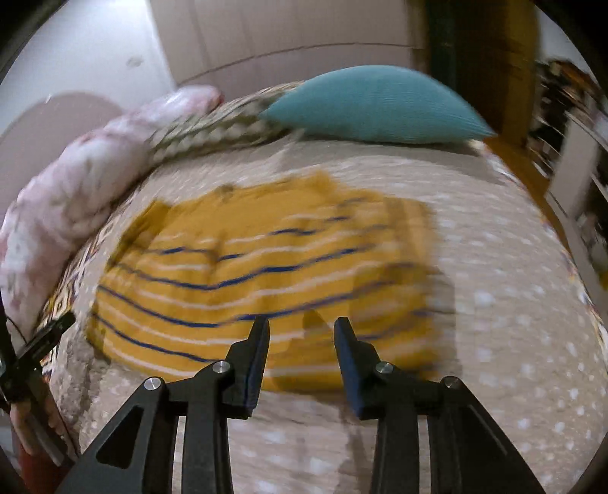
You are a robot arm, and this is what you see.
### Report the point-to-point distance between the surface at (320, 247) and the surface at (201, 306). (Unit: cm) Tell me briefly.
Best guess: 13.6 centimetres.

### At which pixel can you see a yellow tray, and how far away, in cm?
This photo doesn't show any yellow tray.

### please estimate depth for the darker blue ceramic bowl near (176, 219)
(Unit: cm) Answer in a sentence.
No darker blue ceramic bowl in view, so I can't say.

